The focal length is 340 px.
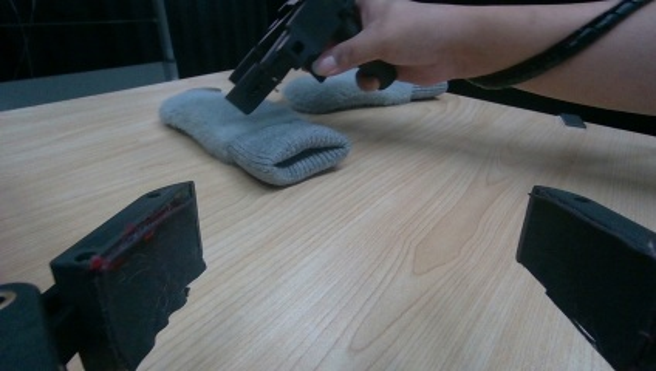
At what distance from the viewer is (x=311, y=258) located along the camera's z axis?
0.621 feet

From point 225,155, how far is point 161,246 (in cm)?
21.6

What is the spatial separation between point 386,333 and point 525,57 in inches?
9.33

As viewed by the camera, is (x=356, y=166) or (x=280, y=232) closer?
(x=280, y=232)

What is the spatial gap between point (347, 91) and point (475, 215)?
0.234 m

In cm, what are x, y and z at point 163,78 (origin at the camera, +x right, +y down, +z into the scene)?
(-68.8, -45.0, 139.4)

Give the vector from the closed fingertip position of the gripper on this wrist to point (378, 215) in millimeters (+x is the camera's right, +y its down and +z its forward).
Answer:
(24, 13, 114)

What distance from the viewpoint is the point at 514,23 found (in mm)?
252

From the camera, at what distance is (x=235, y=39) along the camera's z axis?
159.4cm

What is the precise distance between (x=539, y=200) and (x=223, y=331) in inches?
5.23

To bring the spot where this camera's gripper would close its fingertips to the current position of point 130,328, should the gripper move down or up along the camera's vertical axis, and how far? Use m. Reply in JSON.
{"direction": "down", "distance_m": 0.020}

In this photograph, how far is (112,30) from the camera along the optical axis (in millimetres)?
1267

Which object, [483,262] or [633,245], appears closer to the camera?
[633,245]

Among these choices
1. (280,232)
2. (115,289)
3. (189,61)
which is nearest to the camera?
(115,289)

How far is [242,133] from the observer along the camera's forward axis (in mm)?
282

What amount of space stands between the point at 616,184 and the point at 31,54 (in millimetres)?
1614

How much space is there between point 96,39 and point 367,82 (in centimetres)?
138.4

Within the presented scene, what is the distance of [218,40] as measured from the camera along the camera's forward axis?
155.2 centimetres

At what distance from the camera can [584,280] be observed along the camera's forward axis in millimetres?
74

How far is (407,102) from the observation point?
454mm

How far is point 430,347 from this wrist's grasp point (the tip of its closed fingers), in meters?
0.078

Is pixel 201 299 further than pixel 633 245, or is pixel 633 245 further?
pixel 201 299

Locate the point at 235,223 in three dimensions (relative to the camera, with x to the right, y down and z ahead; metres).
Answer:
(-0.059, 0.024, 0.216)

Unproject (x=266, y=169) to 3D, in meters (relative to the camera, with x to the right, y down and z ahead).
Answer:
(-0.044, -0.012, 0.243)

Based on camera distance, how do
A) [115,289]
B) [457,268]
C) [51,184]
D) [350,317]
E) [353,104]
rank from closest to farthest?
[115,289]
[350,317]
[457,268]
[51,184]
[353,104]

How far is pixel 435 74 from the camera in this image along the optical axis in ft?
0.954

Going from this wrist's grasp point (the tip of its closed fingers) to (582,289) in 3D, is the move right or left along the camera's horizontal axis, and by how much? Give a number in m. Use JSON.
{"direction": "right", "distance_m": 0.047}
